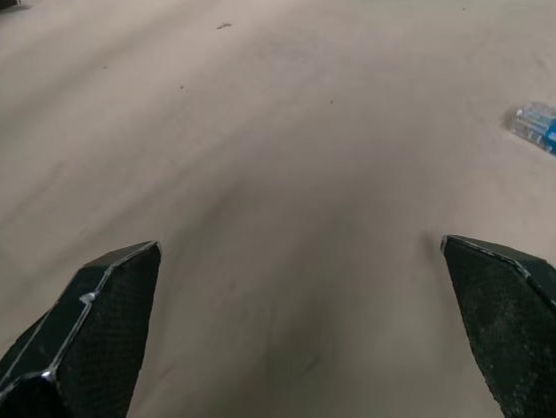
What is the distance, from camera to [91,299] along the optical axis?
2.58 inches

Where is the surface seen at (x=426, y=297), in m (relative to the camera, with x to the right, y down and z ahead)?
(0.038, 0.023, 0.102)

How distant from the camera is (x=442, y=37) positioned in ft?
0.579

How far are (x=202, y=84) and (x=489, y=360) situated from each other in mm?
153

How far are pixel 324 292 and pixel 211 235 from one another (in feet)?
0.130

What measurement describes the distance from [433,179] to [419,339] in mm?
54

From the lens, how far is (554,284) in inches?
2.73

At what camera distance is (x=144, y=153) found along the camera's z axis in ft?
0.508

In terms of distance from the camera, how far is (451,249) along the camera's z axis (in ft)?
0.343

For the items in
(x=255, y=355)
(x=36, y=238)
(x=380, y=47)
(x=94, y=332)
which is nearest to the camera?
(x=94, y=332)

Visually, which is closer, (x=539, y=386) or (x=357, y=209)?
(x=539, y=386)

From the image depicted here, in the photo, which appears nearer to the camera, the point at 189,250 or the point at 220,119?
the point at 189,250

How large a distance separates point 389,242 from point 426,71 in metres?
0.086

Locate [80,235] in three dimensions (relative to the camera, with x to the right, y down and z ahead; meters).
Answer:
(-0.066, 0.009, 0.131)

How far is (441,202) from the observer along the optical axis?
0.398 feet

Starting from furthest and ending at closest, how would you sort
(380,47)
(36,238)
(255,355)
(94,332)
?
(380,47)
(36,238)
(255,355)
(94,332)

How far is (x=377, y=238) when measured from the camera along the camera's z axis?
11.6cm

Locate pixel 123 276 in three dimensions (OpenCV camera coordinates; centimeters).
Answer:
(-3.1, 1.4, 7.8)

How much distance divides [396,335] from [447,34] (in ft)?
0.470

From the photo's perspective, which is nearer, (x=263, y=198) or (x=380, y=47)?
(x=263, y=198)

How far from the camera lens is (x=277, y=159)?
0.464 ft

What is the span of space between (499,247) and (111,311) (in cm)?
7.9

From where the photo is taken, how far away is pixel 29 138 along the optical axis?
173mm
